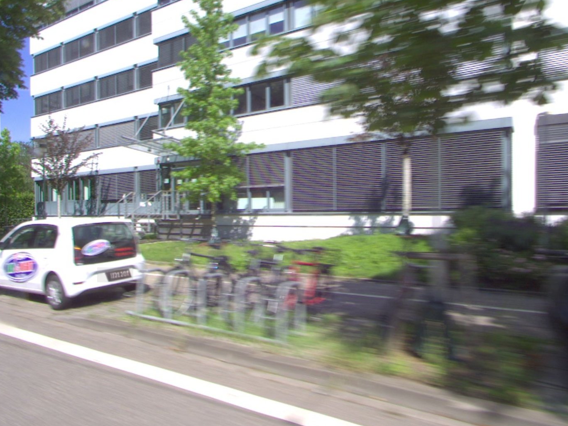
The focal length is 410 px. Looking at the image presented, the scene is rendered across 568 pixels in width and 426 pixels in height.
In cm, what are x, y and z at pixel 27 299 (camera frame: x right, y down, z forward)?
(-468, 152, 752)

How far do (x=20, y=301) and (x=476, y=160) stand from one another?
13.2 m

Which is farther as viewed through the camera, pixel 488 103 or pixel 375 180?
pixel 375 180

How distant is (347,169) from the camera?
16236 millimetres

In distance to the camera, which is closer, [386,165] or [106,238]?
[106,238]

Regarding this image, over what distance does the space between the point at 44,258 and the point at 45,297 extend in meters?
1.13

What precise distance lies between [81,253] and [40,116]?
98.4 feet

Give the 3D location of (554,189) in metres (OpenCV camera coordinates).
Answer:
(9.18, -0.77, 13.70)

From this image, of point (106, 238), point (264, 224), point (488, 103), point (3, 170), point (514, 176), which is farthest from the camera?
point (3, 170)

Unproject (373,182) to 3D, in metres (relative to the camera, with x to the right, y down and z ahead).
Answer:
(3.46, -1.12, 15.70)

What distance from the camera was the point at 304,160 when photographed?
17.1 m

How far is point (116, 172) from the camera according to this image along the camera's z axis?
1046 inches

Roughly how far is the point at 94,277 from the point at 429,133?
5.79 meters

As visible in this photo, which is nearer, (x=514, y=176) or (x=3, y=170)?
(x=514, y=176)

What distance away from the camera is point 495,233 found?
28.2ft

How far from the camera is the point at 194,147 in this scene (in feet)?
51.5

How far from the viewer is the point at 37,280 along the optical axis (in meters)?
7.15

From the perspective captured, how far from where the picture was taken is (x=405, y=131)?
16.5ft

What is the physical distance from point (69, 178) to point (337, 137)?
17.3m

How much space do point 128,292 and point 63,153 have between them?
18.9m

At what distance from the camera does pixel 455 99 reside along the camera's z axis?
4.21 meters

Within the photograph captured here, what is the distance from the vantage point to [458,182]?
13.7m

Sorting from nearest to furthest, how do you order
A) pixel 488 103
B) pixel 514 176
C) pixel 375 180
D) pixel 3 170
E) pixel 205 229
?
1. pixel 488 103
2. pixel 514 176
3. pixel 375 180
4. pixel 205 229
5. pixel 3 170
